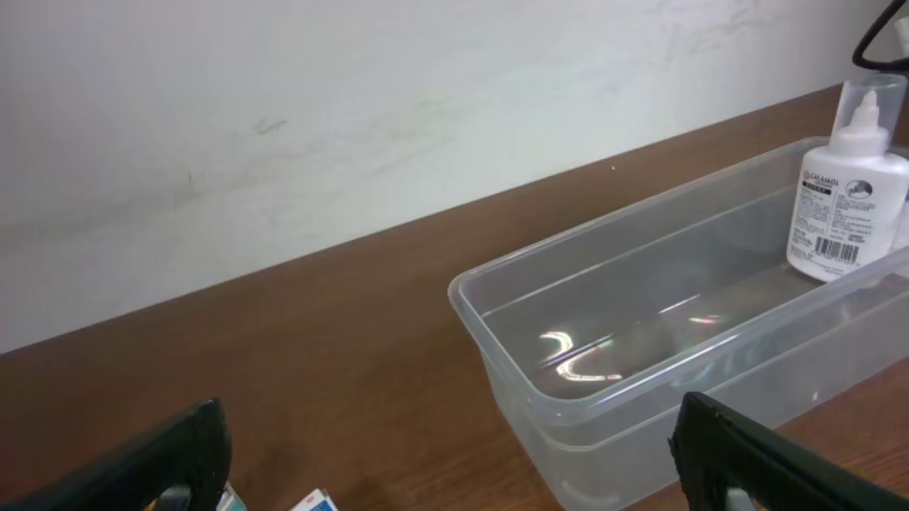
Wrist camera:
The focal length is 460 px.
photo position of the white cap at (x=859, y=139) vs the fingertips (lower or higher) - Higher.
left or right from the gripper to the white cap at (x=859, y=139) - Right.
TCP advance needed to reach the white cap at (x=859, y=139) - 23 centimetres.
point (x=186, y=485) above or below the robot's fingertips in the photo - Below.
